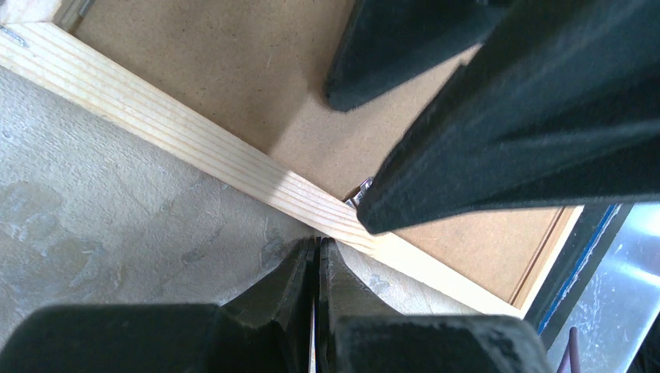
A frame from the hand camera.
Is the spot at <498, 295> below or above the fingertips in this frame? below
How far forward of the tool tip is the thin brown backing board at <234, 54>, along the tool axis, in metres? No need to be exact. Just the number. 0.02
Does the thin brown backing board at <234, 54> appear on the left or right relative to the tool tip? left
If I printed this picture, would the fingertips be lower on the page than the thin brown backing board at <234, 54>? yes
